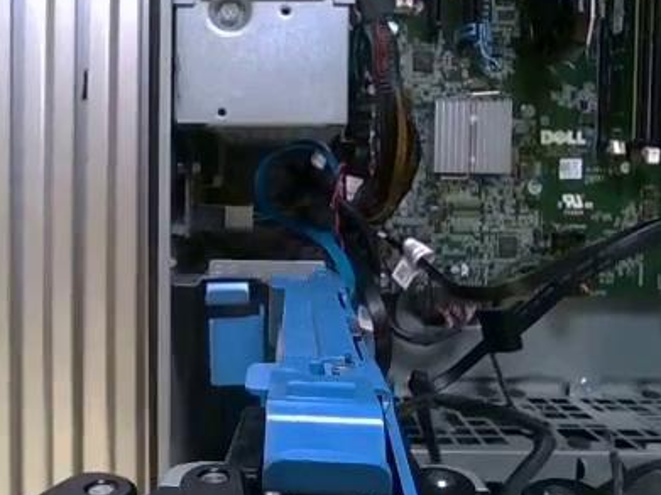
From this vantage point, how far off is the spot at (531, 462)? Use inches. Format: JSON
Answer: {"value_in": 8.7}
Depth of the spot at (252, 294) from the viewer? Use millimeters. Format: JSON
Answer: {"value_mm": 253}
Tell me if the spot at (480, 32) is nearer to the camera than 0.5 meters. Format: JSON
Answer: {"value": true}
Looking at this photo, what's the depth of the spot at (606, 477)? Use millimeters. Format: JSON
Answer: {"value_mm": 326}
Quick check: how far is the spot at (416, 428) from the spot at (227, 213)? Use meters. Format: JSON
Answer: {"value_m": 0.145}
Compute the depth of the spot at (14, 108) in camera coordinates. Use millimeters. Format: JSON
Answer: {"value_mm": 387}
